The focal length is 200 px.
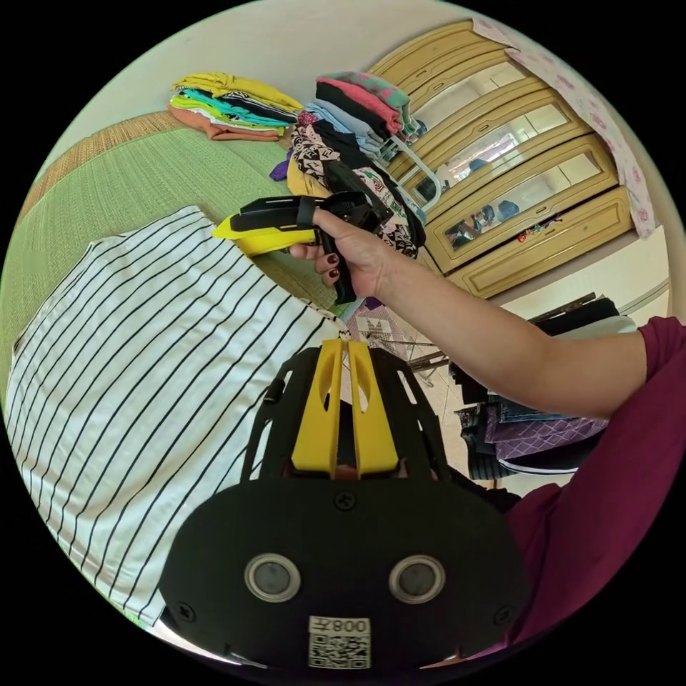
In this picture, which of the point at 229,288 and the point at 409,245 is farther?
the point at 409,245

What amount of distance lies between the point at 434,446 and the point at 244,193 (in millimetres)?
445

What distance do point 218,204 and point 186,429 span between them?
33.2 centimetres

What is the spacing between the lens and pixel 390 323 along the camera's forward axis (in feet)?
4.045

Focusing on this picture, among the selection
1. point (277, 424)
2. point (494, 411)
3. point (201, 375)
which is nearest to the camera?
point (277, 424)

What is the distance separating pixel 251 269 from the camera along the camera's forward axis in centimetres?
22.8

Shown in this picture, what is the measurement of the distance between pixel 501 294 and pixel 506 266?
0.812 feet

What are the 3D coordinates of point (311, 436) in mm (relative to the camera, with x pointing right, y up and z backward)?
(-13, -32, -69)

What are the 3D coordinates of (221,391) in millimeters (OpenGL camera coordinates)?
(-121, -42, -173)

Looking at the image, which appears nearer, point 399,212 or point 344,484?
point 344,484

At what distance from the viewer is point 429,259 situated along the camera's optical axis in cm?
122.9

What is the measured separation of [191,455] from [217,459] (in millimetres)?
25

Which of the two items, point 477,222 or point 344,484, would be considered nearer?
point 344,484

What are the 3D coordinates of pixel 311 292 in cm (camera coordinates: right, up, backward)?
(-5.1, 8.5, -29.7)

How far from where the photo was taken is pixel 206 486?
130 millimetres

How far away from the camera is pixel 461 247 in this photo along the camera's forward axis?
1.061 meters

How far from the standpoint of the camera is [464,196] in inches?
33.28

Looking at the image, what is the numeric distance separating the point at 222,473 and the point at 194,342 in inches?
5.16

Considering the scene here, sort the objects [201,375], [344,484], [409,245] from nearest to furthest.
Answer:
1. [344,484]
2. [201,375]
3. [409,245]

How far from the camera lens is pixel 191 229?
0.627 ft

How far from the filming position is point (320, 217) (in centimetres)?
17.8

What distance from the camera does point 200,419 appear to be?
0.497ft

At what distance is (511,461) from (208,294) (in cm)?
81.1
